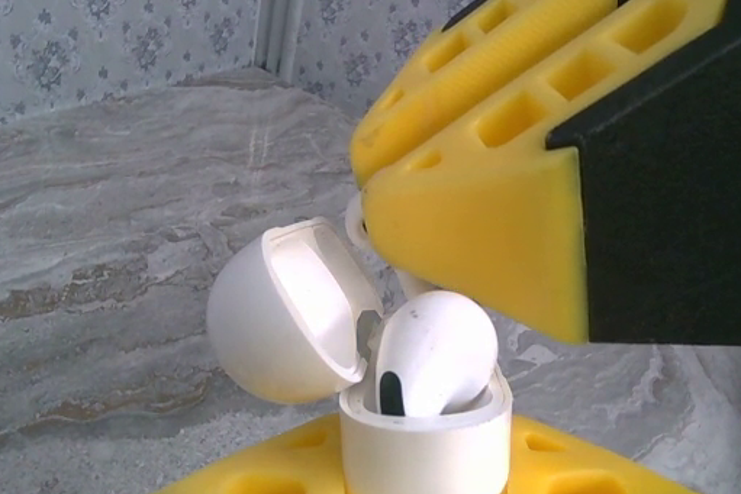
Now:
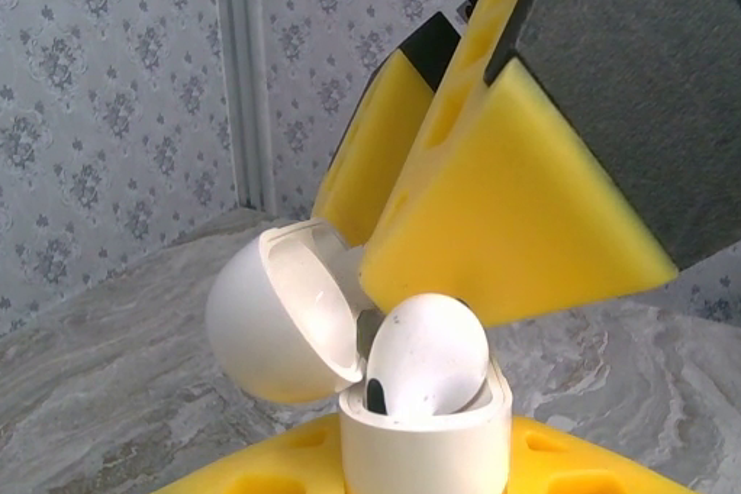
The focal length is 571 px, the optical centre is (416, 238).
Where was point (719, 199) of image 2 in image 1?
moved
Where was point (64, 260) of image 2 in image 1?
[61, 67]
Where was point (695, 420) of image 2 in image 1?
[670, 382]
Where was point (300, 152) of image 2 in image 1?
[331, 24]
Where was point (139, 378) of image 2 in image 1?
[123, 206]
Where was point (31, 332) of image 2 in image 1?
[13, 132]
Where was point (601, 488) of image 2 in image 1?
on the gripper
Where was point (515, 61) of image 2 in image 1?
moved
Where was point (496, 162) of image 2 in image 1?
moved
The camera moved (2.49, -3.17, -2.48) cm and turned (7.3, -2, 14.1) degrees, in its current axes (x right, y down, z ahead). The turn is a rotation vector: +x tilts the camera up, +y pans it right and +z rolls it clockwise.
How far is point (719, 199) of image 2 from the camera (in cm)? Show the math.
Same point in image 1: it moved, so can't triangulate
Estimated depth ≈ 7.3 cm
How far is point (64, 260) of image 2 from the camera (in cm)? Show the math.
Same point in image 1: (61, 67)
Lens distortion: small
With the camera's turn undone = (61, 67) rotated by (-7.3, 2, -14.1) degrees = (74, 230)
Shift in y = 230 - 260 = -30 px
Pixels from centre = 230 - 238 = -8 px
Depth = (focal length · move down - pixels from centre · move ahead) / shift = (571 · (-3.17) - (-8) · (-2.48)) / (-30) = (-1810.07 - 19.84) / (-30) = -1829.91 / (-30) = 61.0 cm
